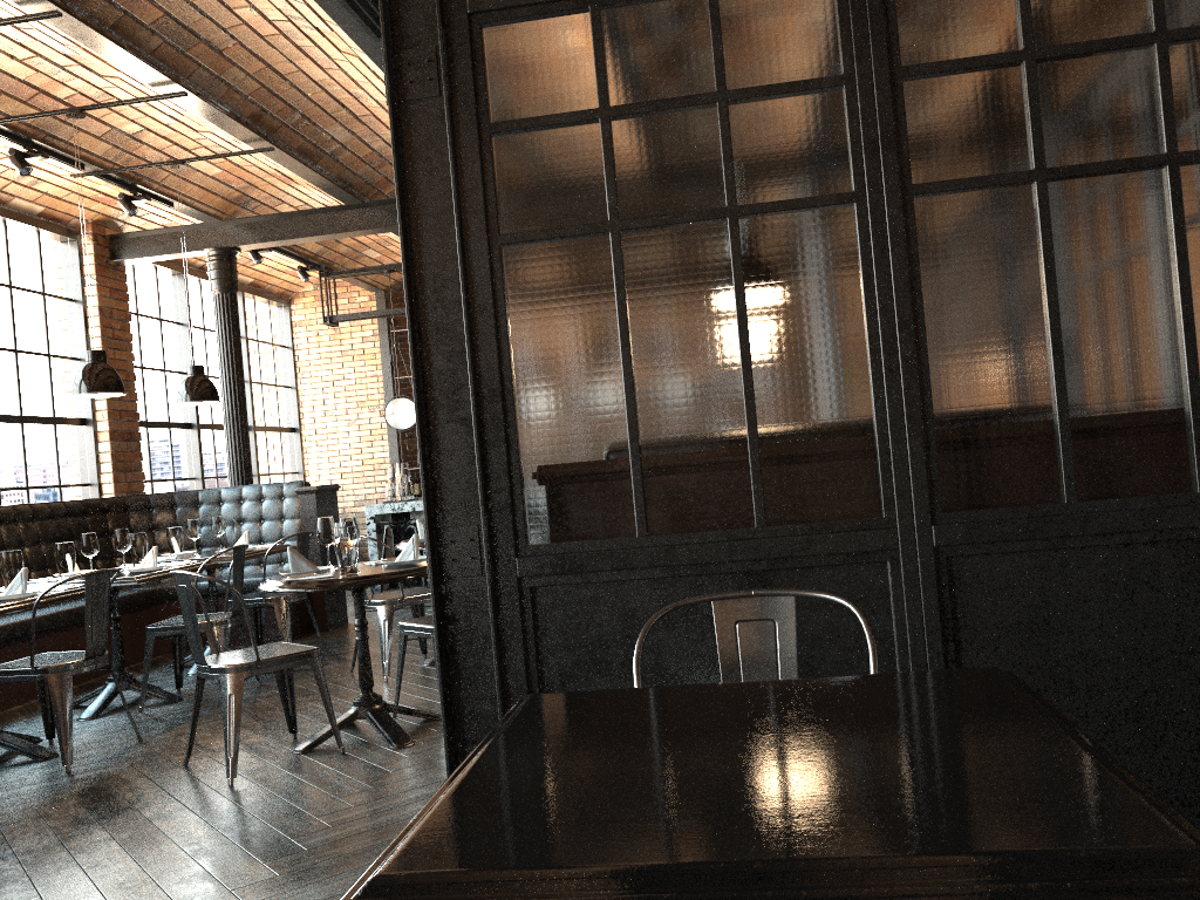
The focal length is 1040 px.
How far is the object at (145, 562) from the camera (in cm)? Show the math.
Endpoints: (123, 574), (157, 552)
Physical span ≈ 23.6 cm
Span in the image = √((157 - 123)² + (574 - 552)²) = 40 px
Distance from the camera = focal length × physical span / span in the image = 1040 × 23.6 / 40 = 613.6 cm
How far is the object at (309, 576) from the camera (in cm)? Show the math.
Endpoints: (284, 578), (340, 574)
Physical span ≈ 24.4 cm
Span in the image = √((340 - 284)² + (578 - 574)²) = 56 px
Distance from the camera = focal length × physical span / span in the image = 1040 × 24.4 / 56 = 453.1 cm
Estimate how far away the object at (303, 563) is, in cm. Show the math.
Endpoints: (286, 548), (332, 570)
Physical span ≈ 23.2 cm
Span in the image = √((332 - 286)² + (570 - 548)²) = 51 px
Distance from the camera = focal length × physical span / span in the image = 1040 × 23.2 / 51 = 473.1 cm
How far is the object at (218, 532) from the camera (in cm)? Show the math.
Endpoints: (218, 515), (219, 548)
Physical span ≈ 23.2 cm
Span in the image = √((219 - 218)² + (548 - 515)²) = 33 px
Distance from the camera = focal length × physical span / span in the image = 1040 × 23.2 / 33 = 731.2 cm
